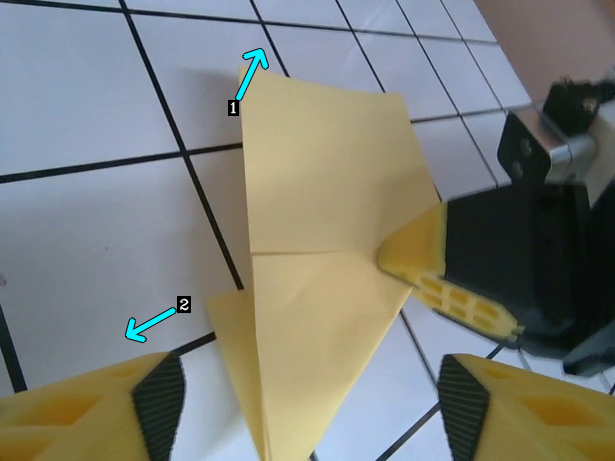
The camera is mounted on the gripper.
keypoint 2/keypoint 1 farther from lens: Keypoint 1
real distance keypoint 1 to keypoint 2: 21.4 centimeters
